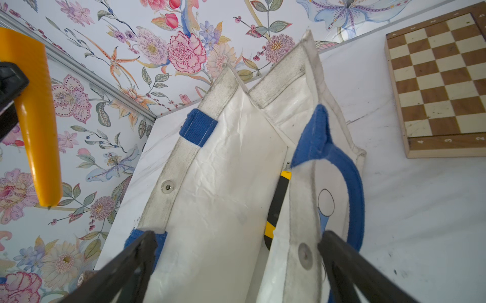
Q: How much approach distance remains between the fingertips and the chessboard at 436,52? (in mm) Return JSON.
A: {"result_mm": 253}
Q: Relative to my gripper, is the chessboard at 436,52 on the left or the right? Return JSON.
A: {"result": "right"}
